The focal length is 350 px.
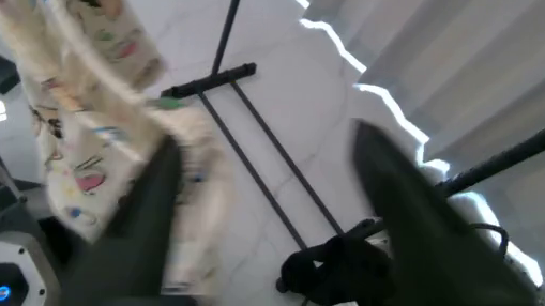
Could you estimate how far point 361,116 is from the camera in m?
1.435

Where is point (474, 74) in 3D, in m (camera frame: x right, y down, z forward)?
(0.692, -0.272, 1.223)

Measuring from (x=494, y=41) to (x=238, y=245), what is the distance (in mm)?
1032

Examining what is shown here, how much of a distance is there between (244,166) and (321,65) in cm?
62.5

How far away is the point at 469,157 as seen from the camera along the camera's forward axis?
4.397 feet

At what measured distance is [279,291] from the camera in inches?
39.65

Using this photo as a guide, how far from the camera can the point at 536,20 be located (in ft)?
3.384

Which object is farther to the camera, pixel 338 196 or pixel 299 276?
pixel 338 196

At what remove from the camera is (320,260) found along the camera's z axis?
2.101 feet

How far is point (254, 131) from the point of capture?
1.230 metres

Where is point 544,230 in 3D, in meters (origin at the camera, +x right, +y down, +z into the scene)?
(0.929, 0.265, 1.257)

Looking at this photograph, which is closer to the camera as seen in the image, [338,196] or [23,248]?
[23,248]

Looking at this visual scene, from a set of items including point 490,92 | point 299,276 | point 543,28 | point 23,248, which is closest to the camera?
point 23,248

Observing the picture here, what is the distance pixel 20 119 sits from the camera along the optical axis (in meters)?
0.945

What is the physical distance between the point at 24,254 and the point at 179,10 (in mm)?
1196

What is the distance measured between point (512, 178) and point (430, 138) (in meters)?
0.304

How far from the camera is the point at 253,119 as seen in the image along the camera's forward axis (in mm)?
1250

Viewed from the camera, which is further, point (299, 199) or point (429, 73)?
point (429, 73)

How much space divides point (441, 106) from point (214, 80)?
0.875 metres

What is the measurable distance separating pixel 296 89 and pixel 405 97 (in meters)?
0.473

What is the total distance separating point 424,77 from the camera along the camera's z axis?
1380mm

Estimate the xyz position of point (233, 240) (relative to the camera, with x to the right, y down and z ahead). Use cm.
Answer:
(-11.7, 26.0, 103.1)

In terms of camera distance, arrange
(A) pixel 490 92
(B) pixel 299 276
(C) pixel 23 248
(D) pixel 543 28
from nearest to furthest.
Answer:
(C) pixel 23 248 < (B) pixel 299 276 < (D) pixel 543 28 < (A) pixel 490 92
